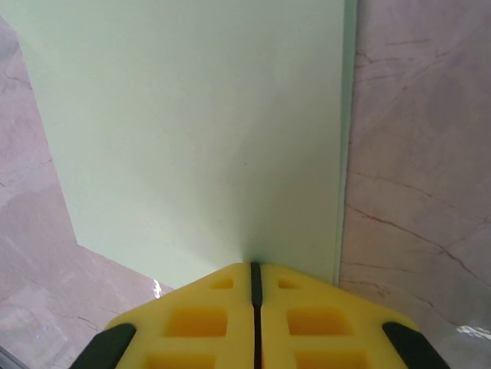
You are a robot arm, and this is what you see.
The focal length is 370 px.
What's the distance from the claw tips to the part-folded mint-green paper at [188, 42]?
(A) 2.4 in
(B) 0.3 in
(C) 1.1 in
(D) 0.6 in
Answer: (A) 2.4 in
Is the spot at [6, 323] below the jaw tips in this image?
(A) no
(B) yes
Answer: (B) yes
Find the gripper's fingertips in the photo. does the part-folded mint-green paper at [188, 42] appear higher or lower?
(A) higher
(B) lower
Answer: (A) higher
